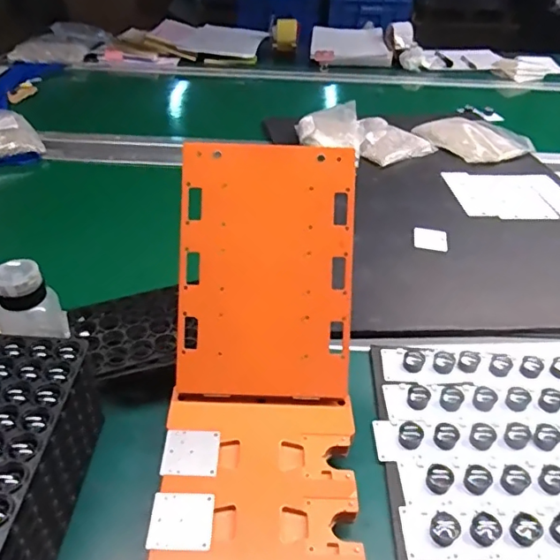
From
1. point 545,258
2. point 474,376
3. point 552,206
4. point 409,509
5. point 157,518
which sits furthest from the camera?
point 552,206

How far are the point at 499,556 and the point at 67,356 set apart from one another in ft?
1.26

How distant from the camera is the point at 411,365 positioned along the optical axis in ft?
1.86

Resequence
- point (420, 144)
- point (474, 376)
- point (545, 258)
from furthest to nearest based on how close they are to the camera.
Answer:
point (420, 144) > point (545, 258) > point (474, 376)

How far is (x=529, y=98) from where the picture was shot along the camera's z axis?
52.47 inches

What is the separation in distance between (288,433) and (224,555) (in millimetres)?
117

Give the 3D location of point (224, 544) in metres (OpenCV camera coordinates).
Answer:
(-0.042, 0.199, 0.389)

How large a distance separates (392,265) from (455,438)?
265 mm

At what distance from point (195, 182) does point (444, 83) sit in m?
1.18

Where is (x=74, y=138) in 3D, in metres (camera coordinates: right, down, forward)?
(-0.393, -0.271, 0.982)

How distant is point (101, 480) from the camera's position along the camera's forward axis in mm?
457

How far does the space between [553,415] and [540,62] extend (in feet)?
4.11

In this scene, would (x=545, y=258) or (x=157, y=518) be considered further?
(x=545, y=258)

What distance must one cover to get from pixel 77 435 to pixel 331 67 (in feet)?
4.05

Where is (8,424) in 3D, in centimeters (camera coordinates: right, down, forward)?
(-20.0, 10.6, 37.6)

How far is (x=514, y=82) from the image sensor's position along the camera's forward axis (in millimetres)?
1362

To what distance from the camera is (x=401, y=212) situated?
797mm

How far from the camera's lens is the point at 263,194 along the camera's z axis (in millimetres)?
484

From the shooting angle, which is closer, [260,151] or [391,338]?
[260,151]

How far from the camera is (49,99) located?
125.4 cm

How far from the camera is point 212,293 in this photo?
0.48 m

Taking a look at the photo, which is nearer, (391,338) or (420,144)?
(391,338)

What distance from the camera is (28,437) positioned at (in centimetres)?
36.9
